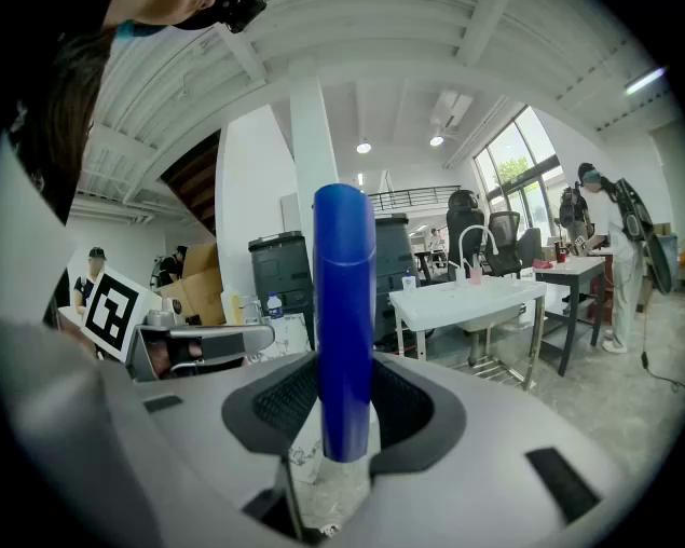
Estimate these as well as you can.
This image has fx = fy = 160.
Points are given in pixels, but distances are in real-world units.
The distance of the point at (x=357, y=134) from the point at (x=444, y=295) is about 6337 mm.
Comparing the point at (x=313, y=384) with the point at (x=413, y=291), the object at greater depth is the point at (x=413, y=291).
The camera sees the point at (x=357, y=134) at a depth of 4663 mm.
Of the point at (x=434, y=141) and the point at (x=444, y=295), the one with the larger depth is the point at (x=434, y=141).
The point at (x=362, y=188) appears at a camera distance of 6434 mm.
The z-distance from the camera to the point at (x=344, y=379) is 79 mm.
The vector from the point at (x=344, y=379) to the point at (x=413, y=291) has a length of 901 mm.
